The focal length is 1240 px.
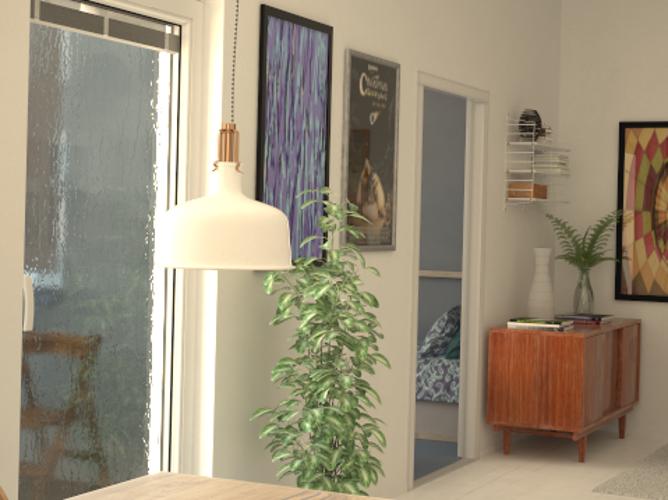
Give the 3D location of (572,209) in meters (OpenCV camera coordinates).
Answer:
(1.54, -0.26, 7.88)

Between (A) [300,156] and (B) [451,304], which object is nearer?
(A) [300,156]

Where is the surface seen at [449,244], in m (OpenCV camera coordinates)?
(0.78, -0.04, 8.28)

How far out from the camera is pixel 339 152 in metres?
5.25

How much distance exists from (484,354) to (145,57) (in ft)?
10.6

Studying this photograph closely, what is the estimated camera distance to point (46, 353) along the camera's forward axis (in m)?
3.87

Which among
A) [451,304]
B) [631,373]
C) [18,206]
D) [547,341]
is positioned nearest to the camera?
[18,206]

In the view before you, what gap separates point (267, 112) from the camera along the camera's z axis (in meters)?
4.69

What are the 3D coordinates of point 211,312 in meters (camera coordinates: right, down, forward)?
(-0.43, 0.22, 4.47)

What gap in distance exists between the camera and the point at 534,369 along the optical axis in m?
6.66

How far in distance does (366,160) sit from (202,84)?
3.77 ft

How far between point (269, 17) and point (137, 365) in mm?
1398

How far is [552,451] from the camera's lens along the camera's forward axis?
705 cm

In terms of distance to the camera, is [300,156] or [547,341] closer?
[300,156]

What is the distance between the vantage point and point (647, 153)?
762 centimetres

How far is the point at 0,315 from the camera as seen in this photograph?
3519 millimetres

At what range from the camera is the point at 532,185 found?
7012 mm

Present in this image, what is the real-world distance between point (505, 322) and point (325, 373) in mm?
2938

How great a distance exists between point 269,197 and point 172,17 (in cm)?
79

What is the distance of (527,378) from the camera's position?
21.9 feet

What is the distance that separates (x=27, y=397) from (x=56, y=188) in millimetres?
638

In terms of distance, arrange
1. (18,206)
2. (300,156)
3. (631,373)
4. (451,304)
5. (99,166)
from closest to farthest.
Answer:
(18,206) < (99,166) < (300,156) < (631,373) < (451,304)

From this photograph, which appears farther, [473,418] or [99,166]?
[473,418]
